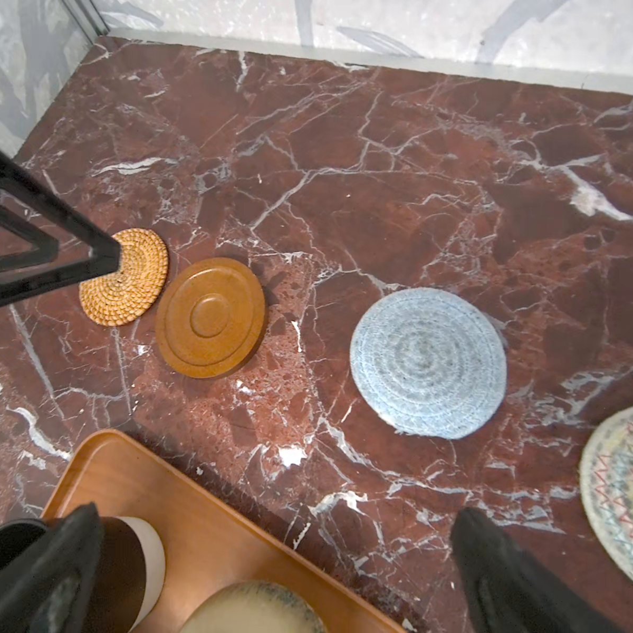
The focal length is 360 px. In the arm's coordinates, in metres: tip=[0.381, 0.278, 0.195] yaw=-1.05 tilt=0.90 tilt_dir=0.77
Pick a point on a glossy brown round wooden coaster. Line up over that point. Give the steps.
Glossy brown round wooden coaster: pixel (211, 308)
Where the gripper would land: (343, 494)
Gap right in the picture: about -0.107 m
Gap up in the picture: about 0.147 m
Picture right, in the arm's axes = (cos(yaw), sin(yaw)) = (cos(-1.05), sin(-1.05)) = (0.498, -0.867)
Picture up, in the arm's axes = (-sin(yaw), cos(yaw)) = (0.867, 0.498)
Move = gap right * picture right + gap up * picture up = -0.107 * (0.498, -0.867) + 0.147 * (0.867, 0.498) = (0.074, 0.166) m
New position = tip + move = (0.381, 0.278) + (0.074, 0.166) = (0.455, 0.444) m
Distance to move = sqrt(0.074^2 + 0.166^2) = 0.182 m
Lined up to begin with (within 0.02 m)? 0.182 >= 0.02, so no
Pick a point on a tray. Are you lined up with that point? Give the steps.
Tray: pixel (218, 550)
Where the gripper would land: (343, 494)
Gap right in the picture: about -0.094 m
Gap up in the picture: about -0.036 m
Picture right, in the arm's axes = (cos(yaw), sin(yaw)) = (cos(-1.05), sin(-1.05)) = (0.498, -0.867)
Picture up, in the arm's axes = (-sin(yaw), cos(yaw)) = (0.867, 0.498)
Move = gap right * picture right + gap up * picture up = -0.094 * (0.498, -0.867) + (-0.036) * (0.867, 0.498) = (-0.078, 0.064) m
New position = tip + move = (0.381, 0.278) + (-0.078, 0.064) = (0.303, 0.342) m
Distance to move = sqrt((-0.078)^2 + 0.064^2) = 0.101 m
Lined up (within 0.02 m)? 0.101 >= 0.02, so no
